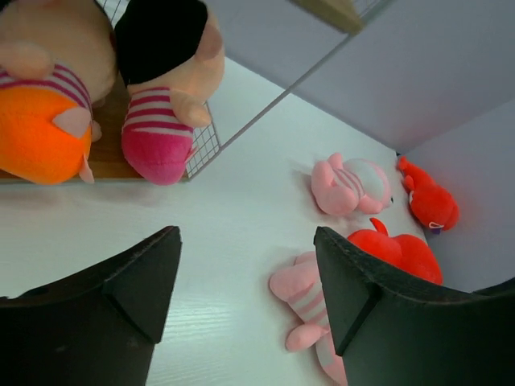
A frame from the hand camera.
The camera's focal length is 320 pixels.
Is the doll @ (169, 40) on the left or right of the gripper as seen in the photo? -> The doll @ (169, 40)? left.
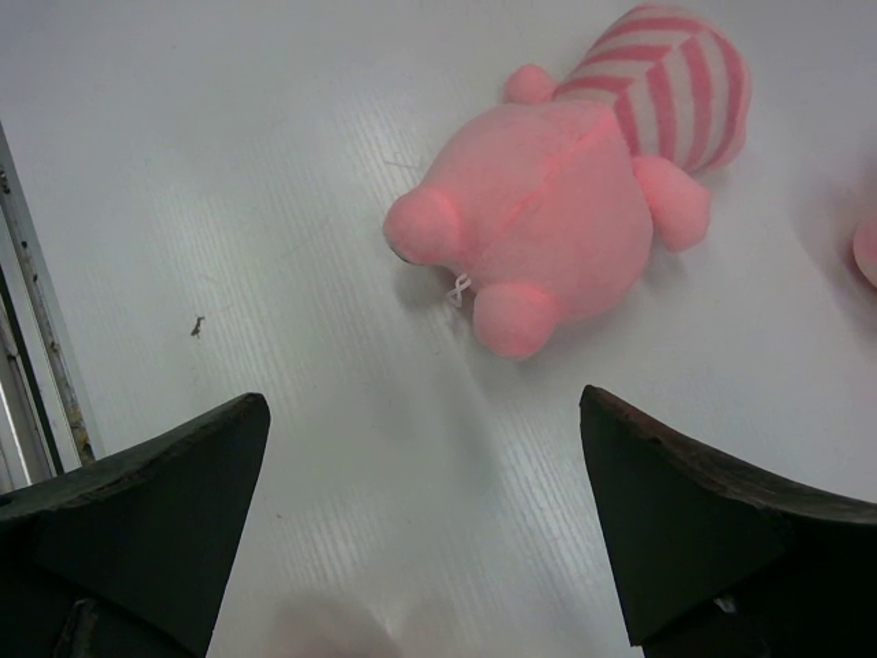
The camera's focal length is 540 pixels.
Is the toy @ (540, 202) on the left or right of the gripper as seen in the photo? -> The toy @ (540, 202)? right.
